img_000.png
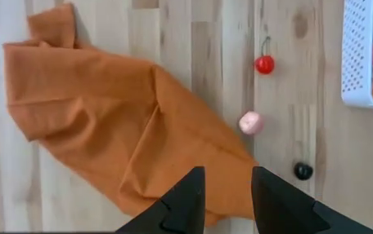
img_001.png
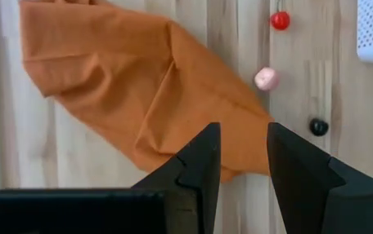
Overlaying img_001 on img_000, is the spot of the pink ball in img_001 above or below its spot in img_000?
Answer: above
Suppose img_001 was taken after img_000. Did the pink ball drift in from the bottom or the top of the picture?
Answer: the bottom
